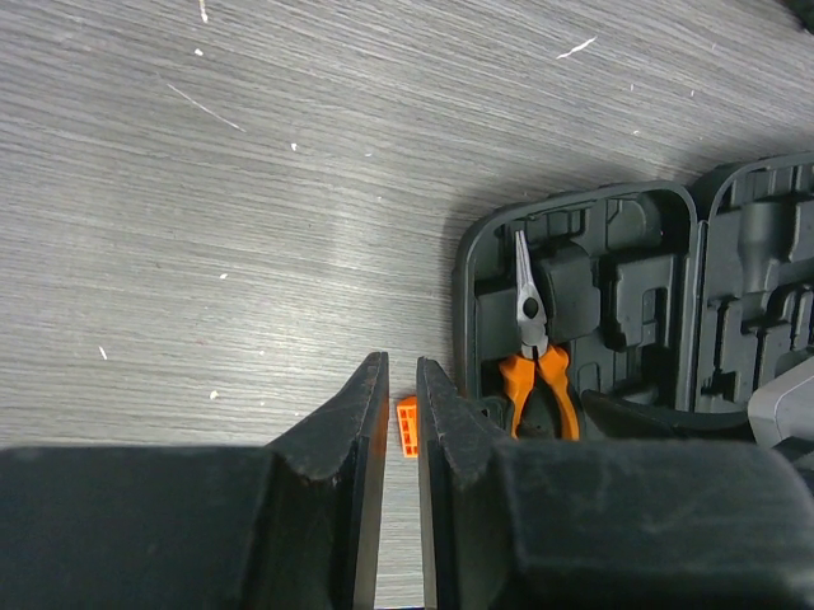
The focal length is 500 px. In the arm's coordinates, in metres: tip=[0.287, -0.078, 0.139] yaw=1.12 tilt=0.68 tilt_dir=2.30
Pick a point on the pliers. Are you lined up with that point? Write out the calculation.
Pliers: at (536, 362)
Where the gripper would land, going straight down: (332, 280)
Gap right in the picture ≈ 0.114 m
Gap up in the picture ≈ -0.049 m
Picture right, in the arm's axes = (cos(yaw), sin(yaw)) = (cos(1.12), sin(1.12)) = (0.436, 0.900)
Picture up, in the arm's axes = (-sin(yaw), cos(yaw)) = (-0.900, 0.436)
Move = gap right × picture right + gap up × picture up = 0.114 × (0.436, 0.900) + (-0.049) × (-0.900, 0.436) = (0.094, 0.081) m
New position = tip + move = (0.287, -0.078) + (0.094, 0.081) = (0.381, 0.003) m
Length of the move = √(0.094² + 0.081²) = 0.124 m
Lined up (within 0.02 m)? 0.124 ≥ 0.02, so no
